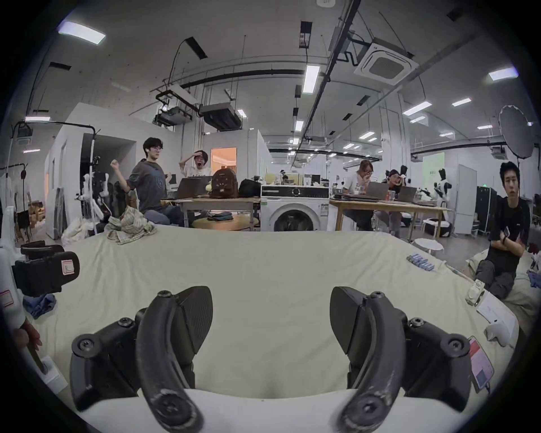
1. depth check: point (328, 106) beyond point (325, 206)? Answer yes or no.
Yes.
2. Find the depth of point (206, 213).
About 2.04m.
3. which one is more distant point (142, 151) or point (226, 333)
Point (142, 151).
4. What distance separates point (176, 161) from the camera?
About 5.25m.
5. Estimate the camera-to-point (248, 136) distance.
About 5.82m.
